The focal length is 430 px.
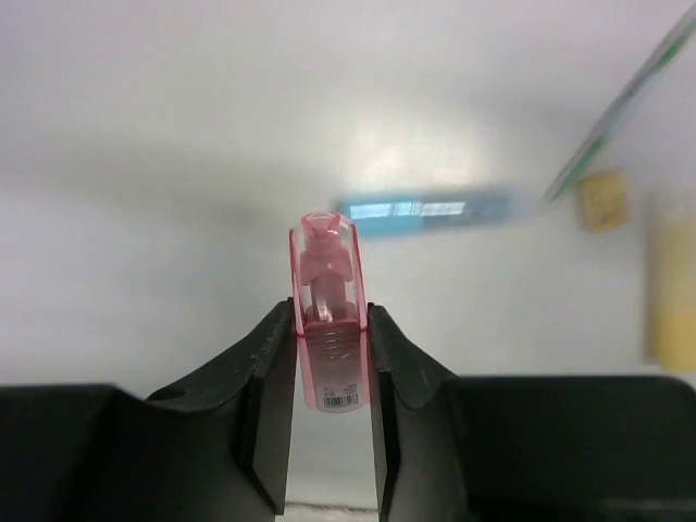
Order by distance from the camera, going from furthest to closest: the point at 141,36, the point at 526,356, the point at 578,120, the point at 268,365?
the point at 526,356
the point at 578,120
the point at 141,36
the point at 268,365

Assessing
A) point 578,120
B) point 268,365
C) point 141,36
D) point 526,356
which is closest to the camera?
point 268,365

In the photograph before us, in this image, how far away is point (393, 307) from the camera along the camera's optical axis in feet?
0.905

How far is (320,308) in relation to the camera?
0.443 ft

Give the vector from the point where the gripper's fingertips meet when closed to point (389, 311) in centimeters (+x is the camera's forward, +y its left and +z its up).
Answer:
(12.7, -3.1, -1.4)

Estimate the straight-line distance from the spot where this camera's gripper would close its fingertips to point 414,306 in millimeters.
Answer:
137

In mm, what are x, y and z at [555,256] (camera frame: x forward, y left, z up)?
(280, -134, 4)

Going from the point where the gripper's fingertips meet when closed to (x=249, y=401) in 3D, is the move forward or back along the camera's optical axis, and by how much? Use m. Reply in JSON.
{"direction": "back", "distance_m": 0.074}

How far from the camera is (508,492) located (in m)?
0.029

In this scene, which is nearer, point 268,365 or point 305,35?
point 268,365

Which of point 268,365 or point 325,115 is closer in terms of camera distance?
point 268,365

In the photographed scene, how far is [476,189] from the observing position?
0.269 m

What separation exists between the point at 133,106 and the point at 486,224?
225mm

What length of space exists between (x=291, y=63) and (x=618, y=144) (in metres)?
0.212

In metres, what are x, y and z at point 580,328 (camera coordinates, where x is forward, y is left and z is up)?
(0.290, -0.156, -0.046)

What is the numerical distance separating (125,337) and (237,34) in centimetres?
19.5

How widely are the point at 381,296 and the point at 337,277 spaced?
14.1 centimetres

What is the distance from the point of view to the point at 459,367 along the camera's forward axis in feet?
0.939

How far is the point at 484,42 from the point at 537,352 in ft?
0.667

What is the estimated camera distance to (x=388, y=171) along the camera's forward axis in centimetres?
26.3

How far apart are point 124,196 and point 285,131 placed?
103mm

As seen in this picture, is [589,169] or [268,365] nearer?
[268,365]

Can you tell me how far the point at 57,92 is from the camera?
240 mm

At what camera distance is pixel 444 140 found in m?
0.263

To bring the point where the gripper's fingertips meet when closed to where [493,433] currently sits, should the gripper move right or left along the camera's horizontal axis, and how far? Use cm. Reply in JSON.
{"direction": "right", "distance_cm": 1.7}

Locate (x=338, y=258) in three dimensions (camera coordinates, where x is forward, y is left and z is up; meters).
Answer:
(0.137, 0.004, 0.001)

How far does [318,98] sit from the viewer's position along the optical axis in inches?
9.95
